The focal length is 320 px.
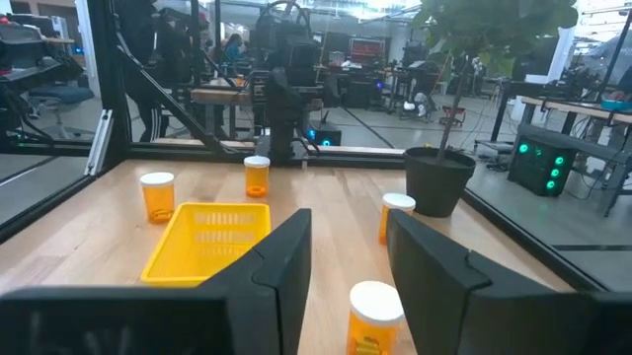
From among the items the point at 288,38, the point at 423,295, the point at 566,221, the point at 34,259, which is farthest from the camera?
the point at 566,221

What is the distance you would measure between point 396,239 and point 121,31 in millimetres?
736

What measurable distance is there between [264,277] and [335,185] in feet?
1.970

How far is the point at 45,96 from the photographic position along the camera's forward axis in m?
2.717

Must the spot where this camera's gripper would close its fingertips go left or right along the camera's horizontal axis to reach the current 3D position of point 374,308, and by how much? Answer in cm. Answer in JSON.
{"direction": "right", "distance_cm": 3.5}

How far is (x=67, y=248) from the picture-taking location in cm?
39.2

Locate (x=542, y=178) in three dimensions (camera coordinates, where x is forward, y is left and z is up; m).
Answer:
(3.240, -2.302, -0.004)

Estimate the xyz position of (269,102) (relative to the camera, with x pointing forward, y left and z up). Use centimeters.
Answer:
(55.0, 8.1, 13.1)

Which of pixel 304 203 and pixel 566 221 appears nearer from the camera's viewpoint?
pixel 304 203

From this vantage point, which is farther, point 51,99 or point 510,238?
point 51,99

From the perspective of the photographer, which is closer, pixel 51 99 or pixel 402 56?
pixel 51 99

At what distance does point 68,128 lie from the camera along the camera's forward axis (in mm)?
2841

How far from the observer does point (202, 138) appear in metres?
0.718

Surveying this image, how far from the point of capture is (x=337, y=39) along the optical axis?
402.3 centimetres

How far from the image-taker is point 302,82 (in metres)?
0.569

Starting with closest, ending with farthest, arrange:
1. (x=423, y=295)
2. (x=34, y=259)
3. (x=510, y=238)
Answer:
(x=423, y=295)
(x=34, y=259)
(x=510, y=238)

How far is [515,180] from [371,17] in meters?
2.582

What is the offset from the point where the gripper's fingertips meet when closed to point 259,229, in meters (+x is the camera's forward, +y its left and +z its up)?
(0.290, 0.082, -0.045)

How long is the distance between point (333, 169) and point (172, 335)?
73.2 centimetres

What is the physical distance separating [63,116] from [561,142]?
4808 millimetres

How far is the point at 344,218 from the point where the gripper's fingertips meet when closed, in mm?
427

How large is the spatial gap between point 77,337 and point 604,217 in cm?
387.4

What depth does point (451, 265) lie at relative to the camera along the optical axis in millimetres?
68

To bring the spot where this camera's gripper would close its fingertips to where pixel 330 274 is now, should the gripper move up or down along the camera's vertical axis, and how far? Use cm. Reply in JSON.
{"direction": "down", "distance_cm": 9.8}

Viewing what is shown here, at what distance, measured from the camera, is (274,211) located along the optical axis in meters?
0.534

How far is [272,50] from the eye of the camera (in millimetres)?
599

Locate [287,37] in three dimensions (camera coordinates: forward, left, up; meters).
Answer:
(0.588, 0.053, 0.259)
